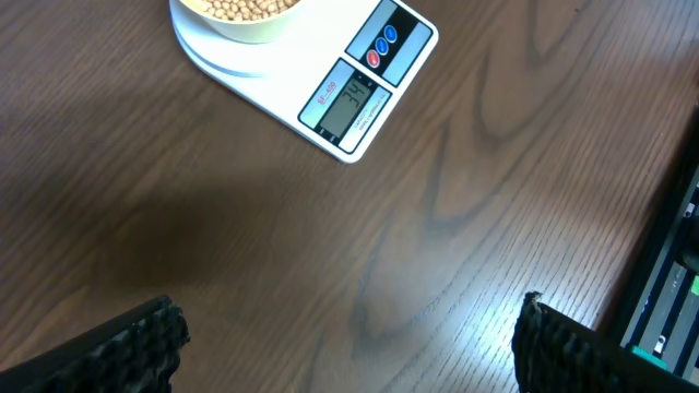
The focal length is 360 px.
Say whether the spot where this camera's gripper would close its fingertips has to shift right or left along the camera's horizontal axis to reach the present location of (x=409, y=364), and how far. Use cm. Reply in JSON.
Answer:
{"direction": "right", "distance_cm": 4.7}

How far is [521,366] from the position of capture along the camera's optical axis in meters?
0.098

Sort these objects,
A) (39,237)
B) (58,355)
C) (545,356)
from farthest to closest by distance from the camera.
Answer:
(39,237)
(545,356)
(58,355)

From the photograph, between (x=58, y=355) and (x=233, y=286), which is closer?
(x=58, y=355)

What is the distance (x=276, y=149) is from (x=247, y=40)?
89mm

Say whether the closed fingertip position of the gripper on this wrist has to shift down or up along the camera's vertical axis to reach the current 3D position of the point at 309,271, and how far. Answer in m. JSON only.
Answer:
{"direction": "down", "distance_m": 0.028}

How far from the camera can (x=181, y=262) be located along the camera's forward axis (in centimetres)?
29.1

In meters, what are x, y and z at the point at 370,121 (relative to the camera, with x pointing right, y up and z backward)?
(0.016, 0.064, -0.303)

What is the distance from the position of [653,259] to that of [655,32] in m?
0.229

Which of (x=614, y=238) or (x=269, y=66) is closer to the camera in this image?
(x=269, y=66)

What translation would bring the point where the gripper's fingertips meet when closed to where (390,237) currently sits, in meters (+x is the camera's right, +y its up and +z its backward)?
(0.033, 0.000, -0.207)

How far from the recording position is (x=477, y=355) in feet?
0.951

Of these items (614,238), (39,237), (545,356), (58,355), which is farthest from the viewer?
(614,238)

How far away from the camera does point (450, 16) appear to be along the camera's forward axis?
1.119 ft

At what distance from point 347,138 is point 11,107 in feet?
0.968

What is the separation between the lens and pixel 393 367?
28.5 cm

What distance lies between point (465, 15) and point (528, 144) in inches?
5.47

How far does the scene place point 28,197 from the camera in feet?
0.965

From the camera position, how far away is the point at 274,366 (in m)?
0.281

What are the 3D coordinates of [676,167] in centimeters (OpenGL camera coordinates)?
(30.1, 2.8, -32.6)

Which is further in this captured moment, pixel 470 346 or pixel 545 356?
pixel 470 346

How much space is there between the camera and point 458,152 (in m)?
0.318

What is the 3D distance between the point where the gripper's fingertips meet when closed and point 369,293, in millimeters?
204

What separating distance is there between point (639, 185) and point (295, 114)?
1.040 ft

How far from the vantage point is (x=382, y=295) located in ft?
0.965

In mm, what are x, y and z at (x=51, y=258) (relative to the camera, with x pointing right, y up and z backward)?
(-246, -50, -287)

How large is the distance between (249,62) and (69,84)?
0.171m
